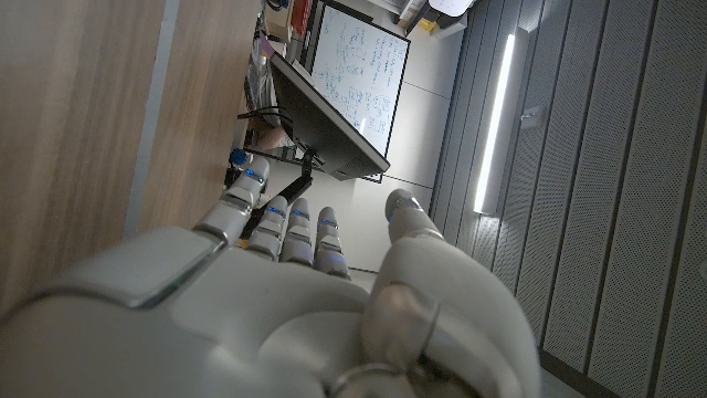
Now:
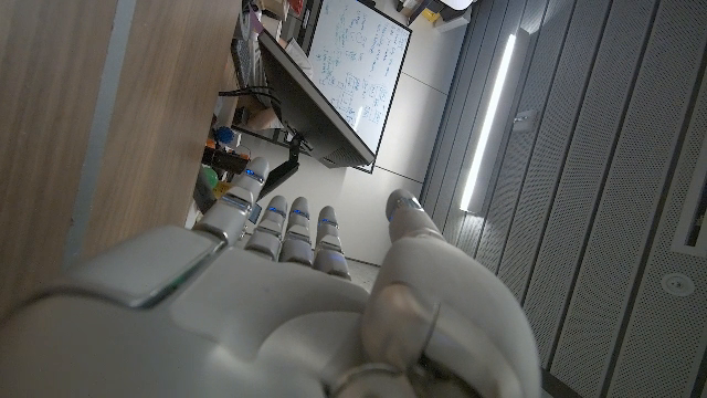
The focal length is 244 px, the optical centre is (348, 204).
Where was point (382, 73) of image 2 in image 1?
[384, 84]
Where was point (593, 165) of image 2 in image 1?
[610, 156]
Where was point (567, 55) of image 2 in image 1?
[569, 50]
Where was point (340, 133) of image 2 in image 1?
[352, 142]
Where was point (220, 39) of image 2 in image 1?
[239, 63]
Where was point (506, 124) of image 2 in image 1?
[513, 123]
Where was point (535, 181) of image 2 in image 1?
[549, 178]
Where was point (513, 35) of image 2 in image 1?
[512, 35]
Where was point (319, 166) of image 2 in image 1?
[331, 180]
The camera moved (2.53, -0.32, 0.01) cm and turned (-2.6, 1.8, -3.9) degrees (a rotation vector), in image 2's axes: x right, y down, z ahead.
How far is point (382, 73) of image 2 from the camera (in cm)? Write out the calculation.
Same point in image 1: (384, 84)
Lens distortion: small, but non-square pixels can throw off triangulation
Depth: about 201.8 cm
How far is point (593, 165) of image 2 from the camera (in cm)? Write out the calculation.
Same point in image 1: (610, 156)
Lens distortion: small
With the camera's turn undone = (610, 156) rotated by (2.6, -1.8, 3.9) degrees = (599, 163)
Shift in x = 599 - 593 = 6 px, too small to triangulate
Depth: about 118.8 cm
